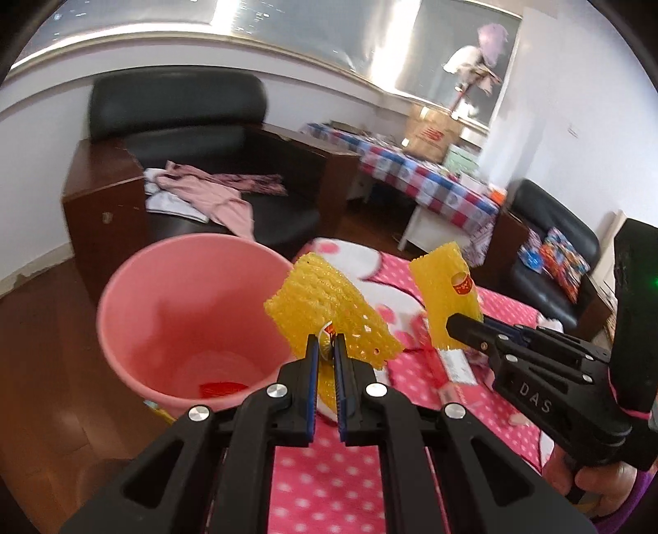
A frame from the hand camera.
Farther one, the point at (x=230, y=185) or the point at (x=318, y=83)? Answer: point at (x=318, y=83)
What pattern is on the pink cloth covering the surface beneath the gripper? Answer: It has white polka dots on a pink background.
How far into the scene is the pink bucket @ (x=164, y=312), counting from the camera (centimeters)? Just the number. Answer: 29.2
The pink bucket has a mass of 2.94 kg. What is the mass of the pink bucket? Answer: The pink bucket has a mass of 2.94 kg.
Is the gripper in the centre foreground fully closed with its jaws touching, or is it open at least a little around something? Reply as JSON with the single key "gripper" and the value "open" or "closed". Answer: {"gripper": "open"}
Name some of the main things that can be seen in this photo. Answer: Bucket, yellow sponges or cloths, black armchairs, clothes, checked tablecloth, grippers
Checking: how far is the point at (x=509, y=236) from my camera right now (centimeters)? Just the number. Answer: 99.2
